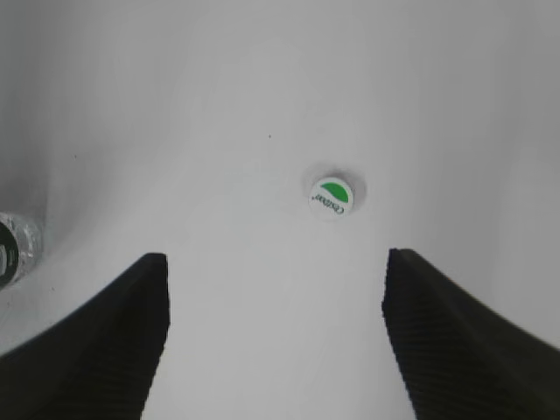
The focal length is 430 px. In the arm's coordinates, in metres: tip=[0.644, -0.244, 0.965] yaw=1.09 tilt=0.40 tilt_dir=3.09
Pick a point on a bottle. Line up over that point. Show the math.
Bottle: at (20, 232)
Going straight down, the gripper lands at: (317, 215)
Error right in the picture ≈ -0.224 m
Error up in the picture ≈ -0.016 m
Picture right, in the arm's axes = (cos(yaw), sin(yaw)) = (cos(1.09), sin(1.09)) = (0.462, 0.887)
Picture up, in the arm's axes = (-sin(yaw), cos(yaw)) = (-0.887, 0.462)
Move = error right × picture right + error up × picture up = -0.224 × (0.462, 0.887) + (-0.016) × (-0.887, 0.462) = (-0.089, -0.206) m
Target = tip + move = (0.644, -0.244) + (-0.089, -0.206) = (0.555, -0.450) m
Length of the move = √((-0.089)² + (-0.206)²) = 0.224 m
Lined up before the move (within 0.02 m)? 0.224 ≥ 0.02, so no
